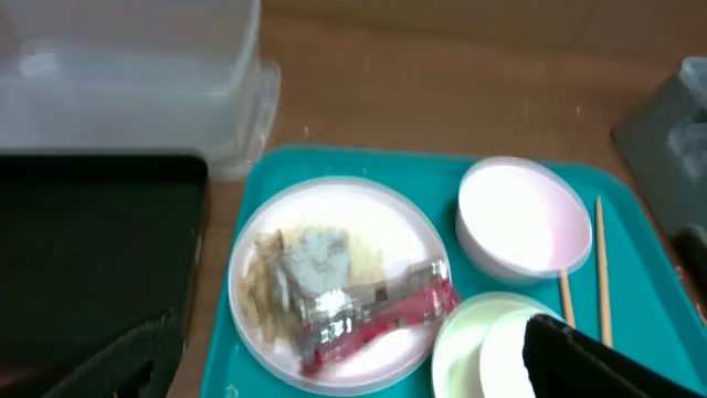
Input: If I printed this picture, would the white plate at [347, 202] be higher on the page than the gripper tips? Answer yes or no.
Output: Yes
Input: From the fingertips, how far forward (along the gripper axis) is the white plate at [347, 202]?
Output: Around 25 centimetres
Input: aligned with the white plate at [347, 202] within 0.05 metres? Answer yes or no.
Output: No
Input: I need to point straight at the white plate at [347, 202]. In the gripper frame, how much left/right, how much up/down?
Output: Left 1 centimetre; down 9 centimetres
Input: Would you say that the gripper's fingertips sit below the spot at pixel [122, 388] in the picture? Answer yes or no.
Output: No
